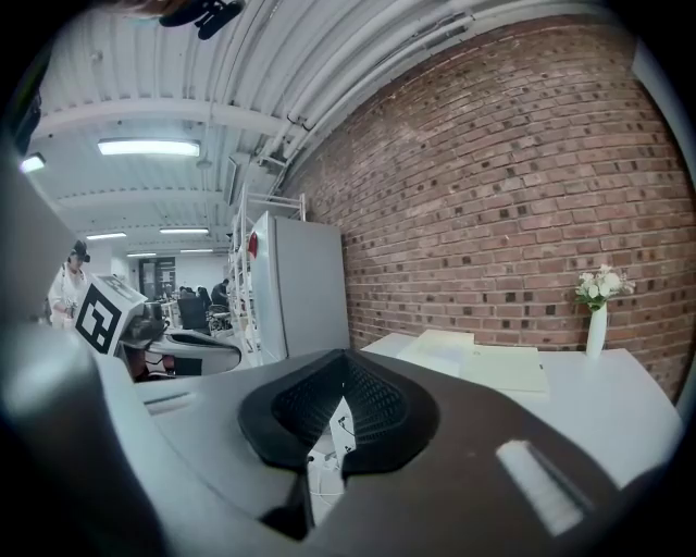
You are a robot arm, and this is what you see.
> Could you estimate how far the surface at (386, 334) is from the camera?
1: 0.54m 2: 1.03m
2
> How far away from the viewer does the surface at (331, 205) sit?
1: 0.71m 2: 1.40m
2
> Compute the norm of the vector from the surface at (216, 183) to the surface at (386, 334).
1: 7.40m 2: 3.45m 3: 1.61m 4: 0.75m
2
> What is the depth value of the surface at (293, 267)?
1: 0.61m 2: 0.94m
2
> What margin of depth does the surface at (216, 183) have over the surface at (440, 250)?
1: 2.09m 2: 1.48m
2
